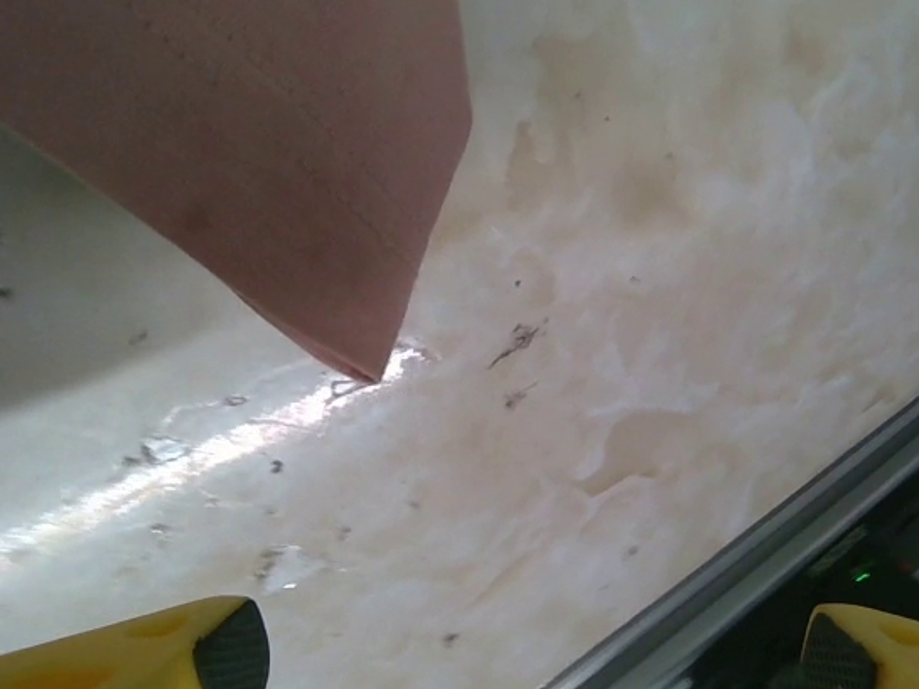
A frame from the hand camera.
Counting everything to the gripper's left as seen by the camera, is the aluminium rail at (776,550) one of the things counted?
no
Does the left half of the photo contain less or more of the pink cloth at (252,132) than the right half?
more
